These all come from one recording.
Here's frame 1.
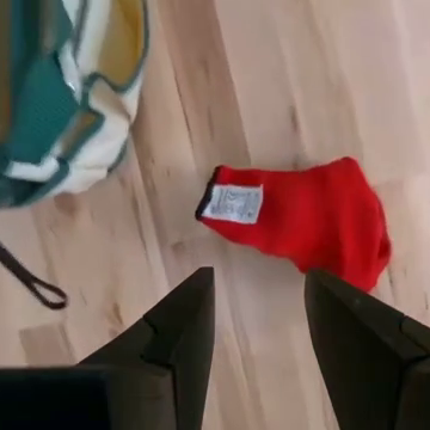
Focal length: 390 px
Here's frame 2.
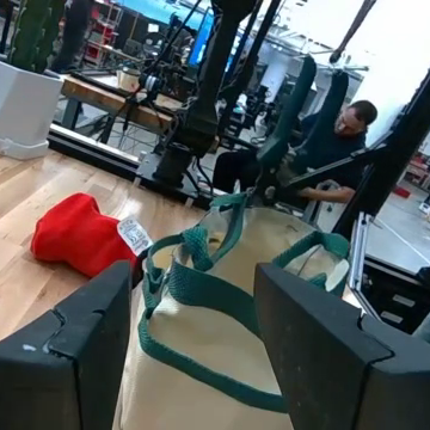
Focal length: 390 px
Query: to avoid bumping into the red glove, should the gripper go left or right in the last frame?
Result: right
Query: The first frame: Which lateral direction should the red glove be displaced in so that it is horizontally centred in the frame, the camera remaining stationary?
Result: left
